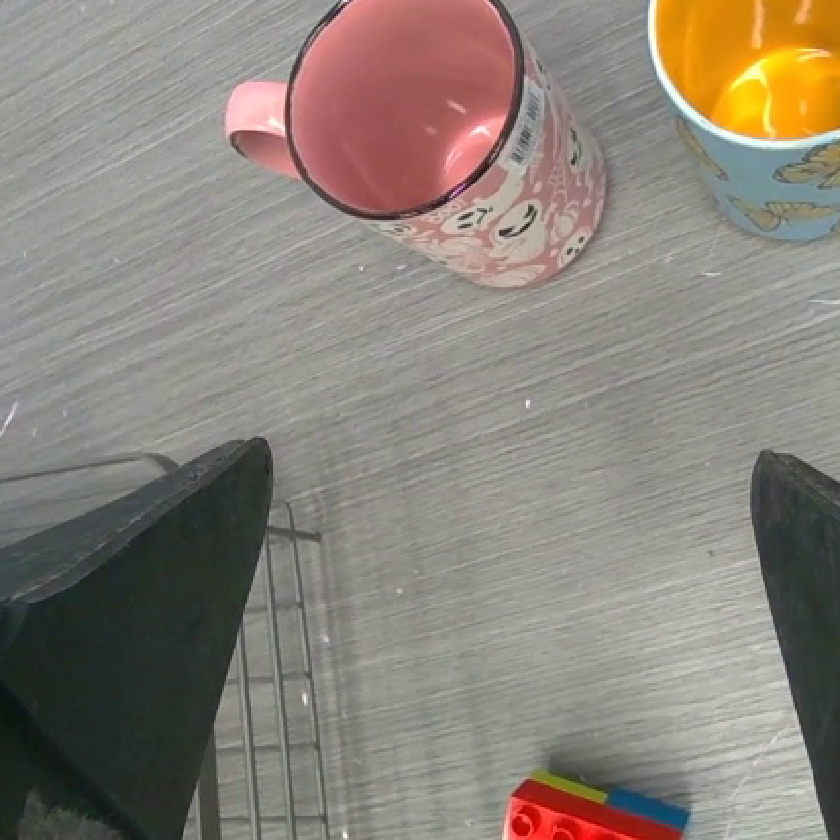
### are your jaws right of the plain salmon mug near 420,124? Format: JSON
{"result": true}

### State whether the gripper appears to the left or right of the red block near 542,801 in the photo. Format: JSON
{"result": "left"}

